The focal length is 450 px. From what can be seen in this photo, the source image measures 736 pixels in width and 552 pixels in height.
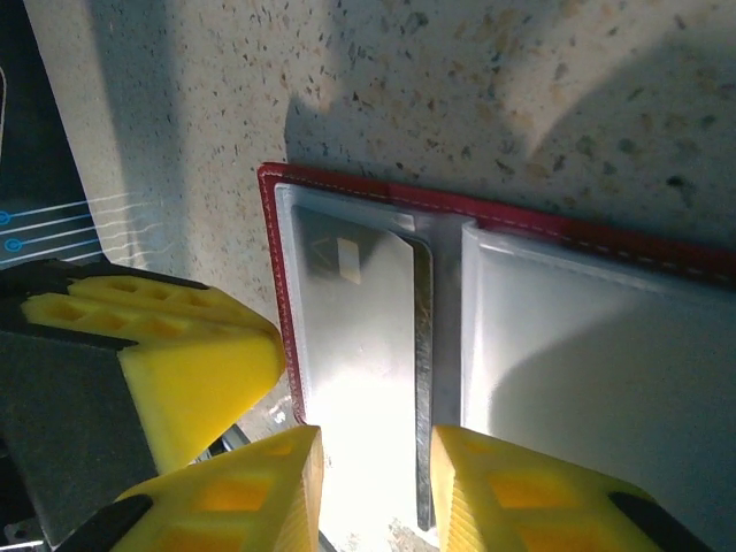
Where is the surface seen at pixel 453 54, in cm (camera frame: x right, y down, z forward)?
(1.5, -4.1, 8.2)

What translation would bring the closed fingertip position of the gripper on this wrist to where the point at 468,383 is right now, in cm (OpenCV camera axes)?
(2.0, -1.2, 0.4)

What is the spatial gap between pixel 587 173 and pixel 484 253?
22 millimetres

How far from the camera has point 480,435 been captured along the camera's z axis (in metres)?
0.08

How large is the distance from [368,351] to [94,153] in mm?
395

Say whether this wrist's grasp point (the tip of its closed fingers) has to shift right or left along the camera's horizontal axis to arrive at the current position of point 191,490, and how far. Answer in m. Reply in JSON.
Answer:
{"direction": "left", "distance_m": 0.028}

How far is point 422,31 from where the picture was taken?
86mm

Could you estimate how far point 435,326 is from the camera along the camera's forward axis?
0.10 meters

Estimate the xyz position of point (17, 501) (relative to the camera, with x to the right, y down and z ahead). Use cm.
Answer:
(-9.2, 5.8, 11.7)

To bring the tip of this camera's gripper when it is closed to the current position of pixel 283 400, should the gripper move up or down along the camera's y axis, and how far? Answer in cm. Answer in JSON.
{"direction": "down", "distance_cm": 2.2}

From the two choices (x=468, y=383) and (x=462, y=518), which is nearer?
(x=462, y=518)

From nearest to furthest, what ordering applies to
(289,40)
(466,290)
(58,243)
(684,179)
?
1. (684,179)
2. (466,290)
3. (289,40)
4. (58,243)

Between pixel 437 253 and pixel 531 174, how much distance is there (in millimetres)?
25

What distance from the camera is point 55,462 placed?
10.4 centimetres

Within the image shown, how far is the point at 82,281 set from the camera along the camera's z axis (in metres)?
0.13

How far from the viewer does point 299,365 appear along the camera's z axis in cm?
16.2

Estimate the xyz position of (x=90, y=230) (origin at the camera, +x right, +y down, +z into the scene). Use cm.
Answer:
(-38.1, -6.8, 60.9)

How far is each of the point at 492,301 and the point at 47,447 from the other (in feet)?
0.34

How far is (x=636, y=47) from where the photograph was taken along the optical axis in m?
0.06

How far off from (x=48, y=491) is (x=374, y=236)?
97mm

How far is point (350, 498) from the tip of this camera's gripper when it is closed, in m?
0.10

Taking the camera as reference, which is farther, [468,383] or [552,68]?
[468,383]

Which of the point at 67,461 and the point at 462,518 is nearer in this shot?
the point at 462,518

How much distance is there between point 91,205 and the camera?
51.4cm

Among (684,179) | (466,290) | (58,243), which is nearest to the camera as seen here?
(684,179)

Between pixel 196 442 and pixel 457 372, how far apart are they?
0.07 metres

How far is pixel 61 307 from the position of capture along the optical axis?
114 mm
